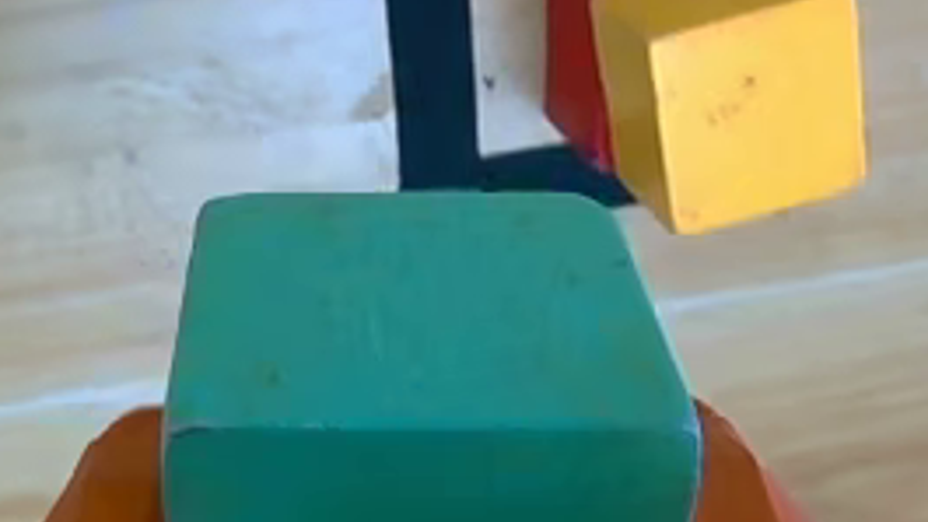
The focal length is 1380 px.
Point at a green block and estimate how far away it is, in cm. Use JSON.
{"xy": [432, 429], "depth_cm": 10.2}
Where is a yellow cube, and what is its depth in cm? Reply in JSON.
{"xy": [726, 54], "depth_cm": 25.0}
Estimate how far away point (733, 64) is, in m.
0.251
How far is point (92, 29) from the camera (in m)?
0.311
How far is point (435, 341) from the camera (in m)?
0.109
